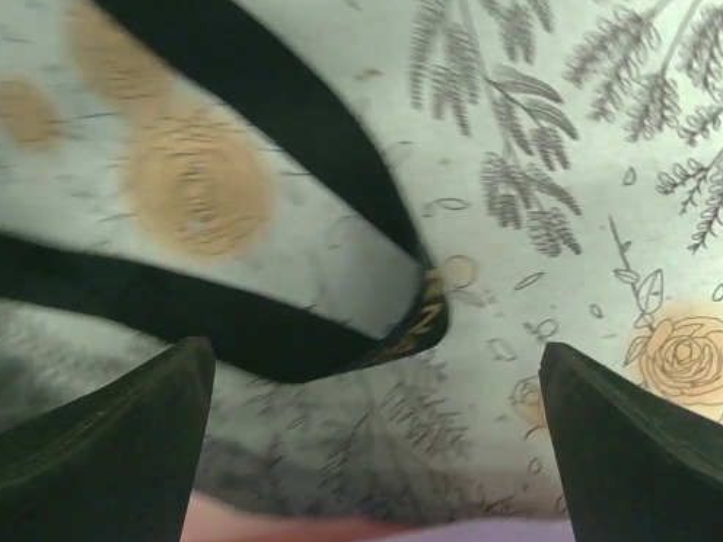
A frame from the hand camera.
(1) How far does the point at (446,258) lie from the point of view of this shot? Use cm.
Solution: The point at (446,258) sits 17.0 centimeters from the camera.
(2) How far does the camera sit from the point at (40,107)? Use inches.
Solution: The point at (40,107) appears at a camera distance of 7.3 inches.
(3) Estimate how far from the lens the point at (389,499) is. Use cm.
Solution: From the viewpoint of this photo, the point at (389,499) is 20.4 centimeters away.
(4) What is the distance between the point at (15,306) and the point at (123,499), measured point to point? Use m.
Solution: Measured in 3D, the distance from the point at (15,306) to the point at (123,499) is 0.143 meters.
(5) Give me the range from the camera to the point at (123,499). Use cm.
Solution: Along the camera's viewing axis, the point at (123,499) is 10.0 centimeters out.
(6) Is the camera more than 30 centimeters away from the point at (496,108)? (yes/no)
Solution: no
